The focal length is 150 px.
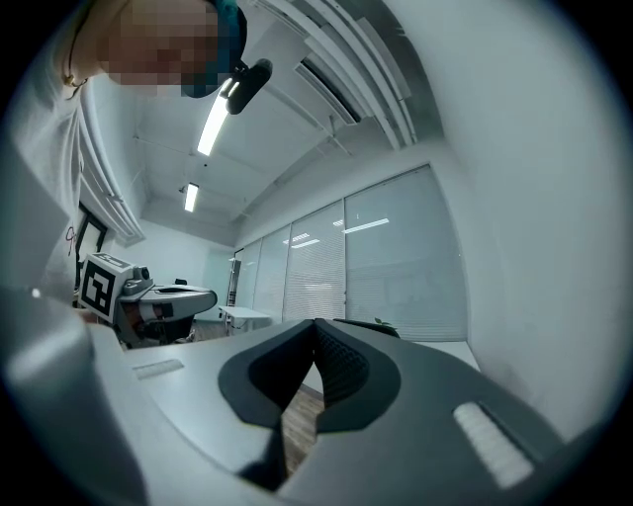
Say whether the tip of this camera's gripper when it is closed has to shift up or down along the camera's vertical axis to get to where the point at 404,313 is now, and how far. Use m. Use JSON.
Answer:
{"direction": "down", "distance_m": 0.557}

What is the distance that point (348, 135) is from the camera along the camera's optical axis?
90.37 inches

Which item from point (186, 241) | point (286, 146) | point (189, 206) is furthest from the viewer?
point (186, 241)

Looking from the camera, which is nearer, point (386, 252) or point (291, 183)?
point (386, 252)

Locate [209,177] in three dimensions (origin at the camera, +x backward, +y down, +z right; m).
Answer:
(-2.923, -1.779, -2.623)

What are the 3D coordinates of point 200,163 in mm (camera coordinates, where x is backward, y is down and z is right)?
(-2486, -1917, -2573)

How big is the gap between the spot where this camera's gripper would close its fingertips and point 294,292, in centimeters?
229.5

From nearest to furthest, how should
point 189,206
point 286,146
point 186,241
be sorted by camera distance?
point 286,146
point 189,206
point 186,241

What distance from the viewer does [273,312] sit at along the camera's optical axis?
2529 mm

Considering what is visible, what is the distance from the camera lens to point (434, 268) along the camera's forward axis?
1.17 meters

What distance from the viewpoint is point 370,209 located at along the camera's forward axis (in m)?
1.77

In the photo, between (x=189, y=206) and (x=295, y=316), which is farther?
(x=189, y=206)

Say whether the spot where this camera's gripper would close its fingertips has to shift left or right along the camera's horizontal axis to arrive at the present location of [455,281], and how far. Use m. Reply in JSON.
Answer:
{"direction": "right", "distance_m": 1.221}

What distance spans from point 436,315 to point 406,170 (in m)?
1.63

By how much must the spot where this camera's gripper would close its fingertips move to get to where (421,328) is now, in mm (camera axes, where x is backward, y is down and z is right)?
(-1012, 668, 970)

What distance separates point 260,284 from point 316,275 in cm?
159.9

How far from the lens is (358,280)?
1652 mm

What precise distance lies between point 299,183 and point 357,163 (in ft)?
4.52

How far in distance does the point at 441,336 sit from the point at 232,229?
5.88m

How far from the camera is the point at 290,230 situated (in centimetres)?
277.9

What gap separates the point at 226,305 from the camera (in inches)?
166.11

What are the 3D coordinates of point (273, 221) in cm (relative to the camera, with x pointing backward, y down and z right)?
(-329.2, -66.1, -100.8)

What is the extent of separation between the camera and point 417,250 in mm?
1307

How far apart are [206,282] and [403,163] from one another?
5.56 metres

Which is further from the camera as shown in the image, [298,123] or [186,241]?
[186,241]

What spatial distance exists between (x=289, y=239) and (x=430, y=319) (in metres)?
2.41

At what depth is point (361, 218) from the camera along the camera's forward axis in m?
1.82
